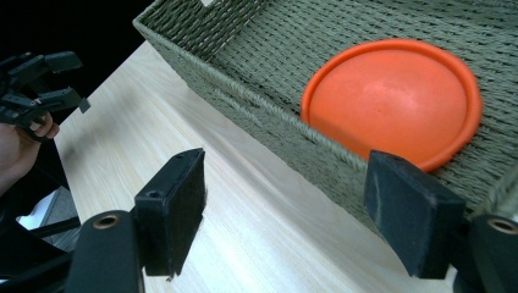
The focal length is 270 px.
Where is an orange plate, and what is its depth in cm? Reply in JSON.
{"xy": [392, 99], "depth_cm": 24.3}
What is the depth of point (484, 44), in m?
0.250
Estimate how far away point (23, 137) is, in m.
0.408
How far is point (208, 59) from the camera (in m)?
0.409
